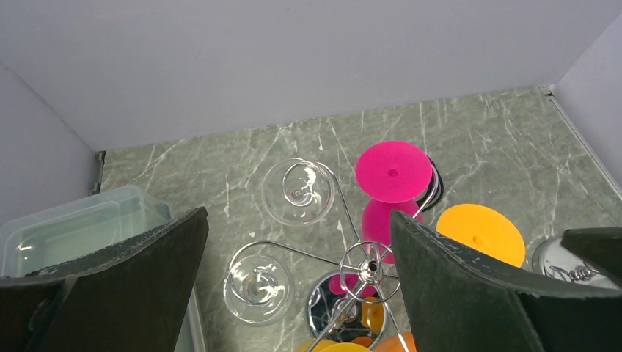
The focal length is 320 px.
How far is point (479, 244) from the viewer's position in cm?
28.8

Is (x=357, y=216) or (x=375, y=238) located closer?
(x=375, y=238)

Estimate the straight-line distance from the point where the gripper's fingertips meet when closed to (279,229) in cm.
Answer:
50.8

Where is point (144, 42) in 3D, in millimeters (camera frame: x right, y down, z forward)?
(-291, -238, 550)

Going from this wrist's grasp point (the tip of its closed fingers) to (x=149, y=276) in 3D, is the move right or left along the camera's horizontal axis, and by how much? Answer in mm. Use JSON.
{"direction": "left", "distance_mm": 43}

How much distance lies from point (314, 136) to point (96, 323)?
698 mm

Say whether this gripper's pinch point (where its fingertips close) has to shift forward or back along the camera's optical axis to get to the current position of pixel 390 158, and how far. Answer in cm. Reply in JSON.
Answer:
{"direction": "forward", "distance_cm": 18.2}

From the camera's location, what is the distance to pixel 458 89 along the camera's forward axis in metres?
0.793

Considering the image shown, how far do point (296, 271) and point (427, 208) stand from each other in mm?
299

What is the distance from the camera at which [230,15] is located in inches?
21.08

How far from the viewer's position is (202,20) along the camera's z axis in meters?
0.534

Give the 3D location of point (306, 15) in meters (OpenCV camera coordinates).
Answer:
(-0.006, -0.289, 0.561)

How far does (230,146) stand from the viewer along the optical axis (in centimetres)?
74.6

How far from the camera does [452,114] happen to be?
0.783 meters

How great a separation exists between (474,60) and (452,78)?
0.059m

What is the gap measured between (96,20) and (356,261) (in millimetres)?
549

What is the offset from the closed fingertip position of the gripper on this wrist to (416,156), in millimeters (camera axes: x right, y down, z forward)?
(115, -39, 175)

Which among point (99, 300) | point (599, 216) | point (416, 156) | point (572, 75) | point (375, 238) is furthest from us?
point (572, 75)

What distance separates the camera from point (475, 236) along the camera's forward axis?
0.957 feet

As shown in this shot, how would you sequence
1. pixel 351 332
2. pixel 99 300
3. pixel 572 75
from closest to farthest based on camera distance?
pixel 99 300, pixel 351 332, pixel 572 75

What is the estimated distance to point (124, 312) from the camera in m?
0.084

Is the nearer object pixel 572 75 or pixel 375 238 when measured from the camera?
pixel 375 238

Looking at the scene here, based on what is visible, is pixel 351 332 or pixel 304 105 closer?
pixel 351 332

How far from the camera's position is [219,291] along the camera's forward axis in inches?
23.18

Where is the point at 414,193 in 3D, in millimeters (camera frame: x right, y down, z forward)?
(100, 15, 304)

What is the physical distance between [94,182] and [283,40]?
0.529 m

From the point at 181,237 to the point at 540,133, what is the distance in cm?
88.5
